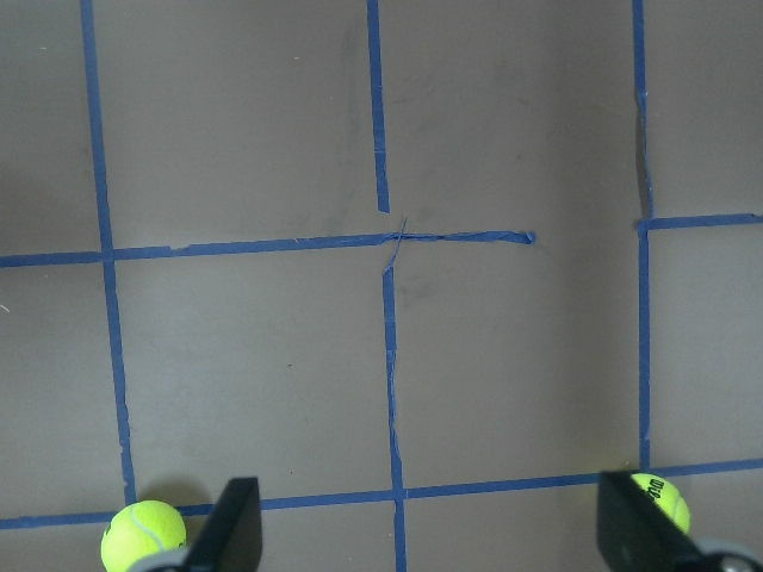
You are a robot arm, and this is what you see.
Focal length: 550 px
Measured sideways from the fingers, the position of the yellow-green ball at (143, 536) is 21 cm to the left.
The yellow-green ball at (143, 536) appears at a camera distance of 45 cm.
